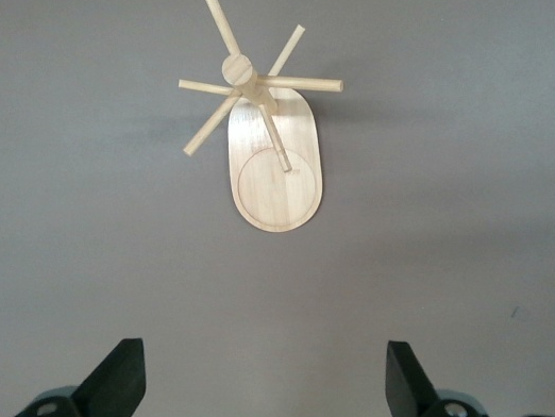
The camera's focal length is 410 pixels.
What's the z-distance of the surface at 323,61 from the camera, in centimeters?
About 60.2 centimeters

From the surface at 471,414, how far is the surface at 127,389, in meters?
About 0.105 meters

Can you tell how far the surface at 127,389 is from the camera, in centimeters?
About 13.7 centimeters

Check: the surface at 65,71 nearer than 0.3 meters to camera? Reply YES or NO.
NO

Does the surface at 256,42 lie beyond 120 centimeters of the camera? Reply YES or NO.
NO

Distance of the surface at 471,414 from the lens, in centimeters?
About 10.2 centimeters

